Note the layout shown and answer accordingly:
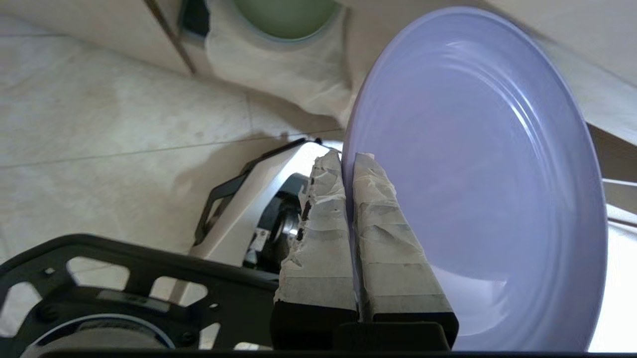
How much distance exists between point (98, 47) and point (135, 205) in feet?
1.468

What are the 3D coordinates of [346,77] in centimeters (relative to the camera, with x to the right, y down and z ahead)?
(4.8, -19.2, 58.6)

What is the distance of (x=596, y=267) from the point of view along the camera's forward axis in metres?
0.188

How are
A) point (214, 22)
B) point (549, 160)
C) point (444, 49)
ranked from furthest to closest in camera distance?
point (214, 22) → point (549, 160) → point (444, 49)

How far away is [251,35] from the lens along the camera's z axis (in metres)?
0.515

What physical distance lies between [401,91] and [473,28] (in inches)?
2.09

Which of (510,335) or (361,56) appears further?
(361,56)

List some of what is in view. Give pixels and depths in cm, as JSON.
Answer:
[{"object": "lavender plate", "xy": [487, 174], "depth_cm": 19.1}]

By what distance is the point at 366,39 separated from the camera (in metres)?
0.565

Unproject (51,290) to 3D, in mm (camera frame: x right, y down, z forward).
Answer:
(-183, 73, 219)

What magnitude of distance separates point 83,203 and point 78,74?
0.363 meters

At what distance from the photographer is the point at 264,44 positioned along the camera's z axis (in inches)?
20.78

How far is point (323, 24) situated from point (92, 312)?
0.493 meters

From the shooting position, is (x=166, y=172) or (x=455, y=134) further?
(x=166, y=172)

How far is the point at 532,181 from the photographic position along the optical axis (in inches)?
7.90

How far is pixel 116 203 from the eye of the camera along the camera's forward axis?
3.159 ft

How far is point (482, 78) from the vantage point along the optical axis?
0.598 feet

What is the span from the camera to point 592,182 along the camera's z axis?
0.195 metres
